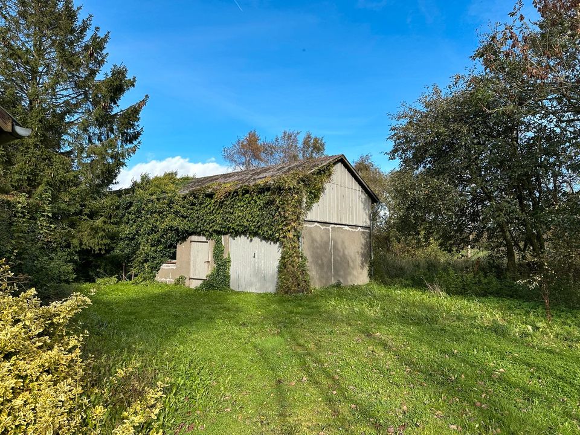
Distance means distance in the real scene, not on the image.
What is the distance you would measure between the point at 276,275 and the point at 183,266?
16.8 feet

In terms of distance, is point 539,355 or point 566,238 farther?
point 566,238

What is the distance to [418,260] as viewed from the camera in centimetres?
1719

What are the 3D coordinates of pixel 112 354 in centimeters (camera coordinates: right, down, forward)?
(-238, 185, 450)

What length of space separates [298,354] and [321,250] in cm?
737

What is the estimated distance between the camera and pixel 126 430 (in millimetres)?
2570

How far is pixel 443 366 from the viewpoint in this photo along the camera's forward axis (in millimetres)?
4992

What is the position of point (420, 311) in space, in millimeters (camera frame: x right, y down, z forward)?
(3228, 2319, 8258)

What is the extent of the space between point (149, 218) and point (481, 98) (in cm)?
1379

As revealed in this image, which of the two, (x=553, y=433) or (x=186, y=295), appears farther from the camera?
(x=186, y=295)

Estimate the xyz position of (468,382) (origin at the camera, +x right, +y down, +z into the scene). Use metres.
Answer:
(2.37, 2.19, 4.44)

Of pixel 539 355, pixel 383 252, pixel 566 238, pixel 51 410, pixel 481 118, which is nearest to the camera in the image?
pixel 51 410

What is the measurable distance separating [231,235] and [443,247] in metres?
8.92

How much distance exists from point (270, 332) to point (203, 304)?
12.1ft

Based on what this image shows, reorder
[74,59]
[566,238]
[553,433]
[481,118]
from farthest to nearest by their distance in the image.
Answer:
[74,59]
[481,118]
[566,238]
[553,433]

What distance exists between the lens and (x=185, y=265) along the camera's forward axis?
14703 mm

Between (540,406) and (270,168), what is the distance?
13287mm

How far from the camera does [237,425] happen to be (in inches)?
138

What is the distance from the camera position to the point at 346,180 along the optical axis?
46.9ft

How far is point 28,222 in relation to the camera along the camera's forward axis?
9.60 m

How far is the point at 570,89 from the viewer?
8180mm

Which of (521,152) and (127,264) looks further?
(127,264)

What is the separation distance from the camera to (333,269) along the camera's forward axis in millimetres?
13094
